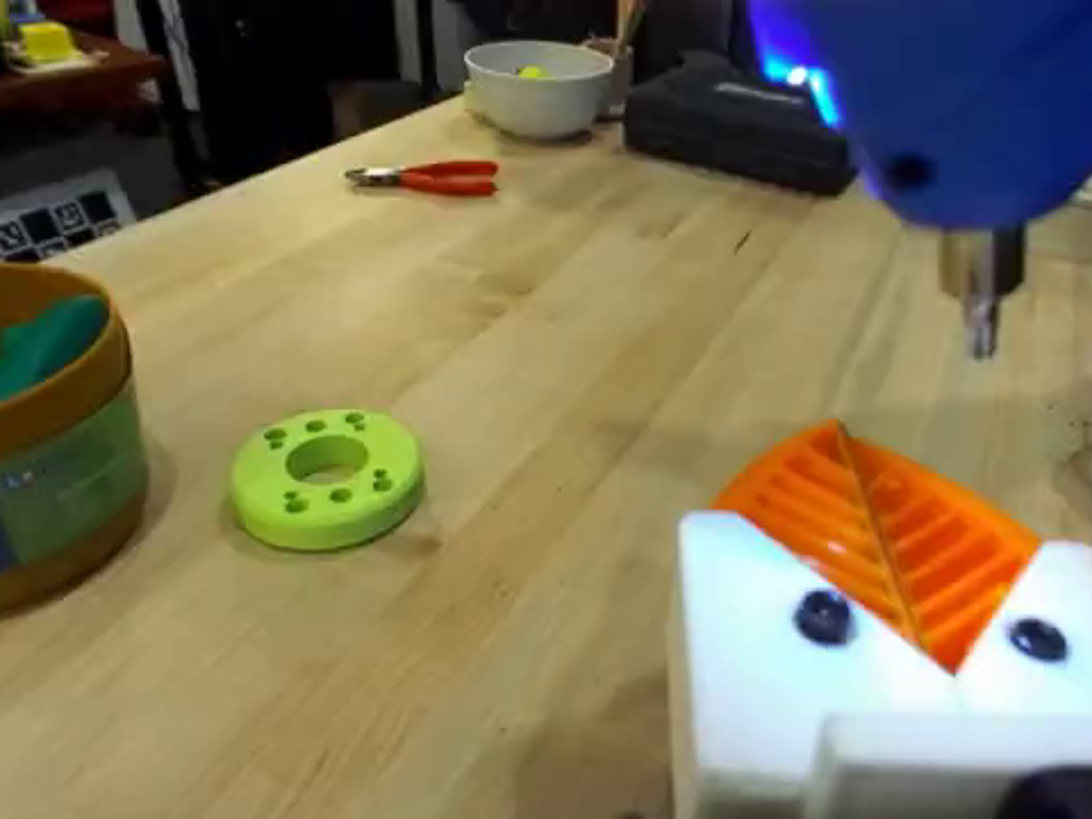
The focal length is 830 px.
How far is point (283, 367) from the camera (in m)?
0.498
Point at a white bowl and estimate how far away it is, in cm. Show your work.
Pixel: (542, 110)
Edge pixels: (469, 89), (606, 89)
Apparent span = 606 - 469 = 137 px
Actual span ≈ 13.5 cm
Depth = focal length * actual span / apparent span = 830 * 13.5 / 137 = 81.8 cm
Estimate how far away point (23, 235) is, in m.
1.406
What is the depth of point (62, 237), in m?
1.450
